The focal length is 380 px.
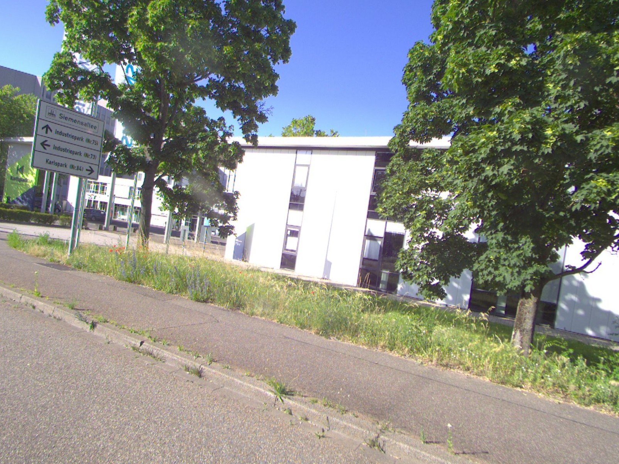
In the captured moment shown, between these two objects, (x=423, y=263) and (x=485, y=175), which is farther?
(x=423, y=263)

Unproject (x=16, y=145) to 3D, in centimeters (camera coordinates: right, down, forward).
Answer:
(-3492, -998, 4421)

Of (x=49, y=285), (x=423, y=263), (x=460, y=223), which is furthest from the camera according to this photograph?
(x=423, y=263)

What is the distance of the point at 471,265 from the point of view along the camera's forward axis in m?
9.19

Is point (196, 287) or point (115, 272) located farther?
point (115, 272)

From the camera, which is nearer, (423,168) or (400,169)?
(423,168)

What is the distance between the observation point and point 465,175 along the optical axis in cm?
548

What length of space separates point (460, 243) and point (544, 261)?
1.98 m

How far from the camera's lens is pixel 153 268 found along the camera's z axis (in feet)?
28.9

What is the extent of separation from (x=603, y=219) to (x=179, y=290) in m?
7.73

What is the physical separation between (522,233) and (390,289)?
1675 centimetres

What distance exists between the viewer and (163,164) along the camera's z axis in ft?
48.2

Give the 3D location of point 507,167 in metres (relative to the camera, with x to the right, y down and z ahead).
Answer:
(2.52, -0.80, 5.04)

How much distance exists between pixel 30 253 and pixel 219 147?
668cm

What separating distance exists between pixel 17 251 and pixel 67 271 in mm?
4264

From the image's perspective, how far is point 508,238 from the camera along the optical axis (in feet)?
21.0

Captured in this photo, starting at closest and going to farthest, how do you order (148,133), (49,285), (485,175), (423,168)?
(485,175) → (49,285) → (423,168) → (148,133)

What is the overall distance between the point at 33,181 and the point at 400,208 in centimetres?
4888

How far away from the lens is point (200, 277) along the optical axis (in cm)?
827

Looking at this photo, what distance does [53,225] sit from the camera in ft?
102

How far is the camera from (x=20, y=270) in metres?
8.27

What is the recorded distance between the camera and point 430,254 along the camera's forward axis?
9551mm

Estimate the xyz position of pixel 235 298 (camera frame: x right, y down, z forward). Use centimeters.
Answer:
(-153, 131, 775)
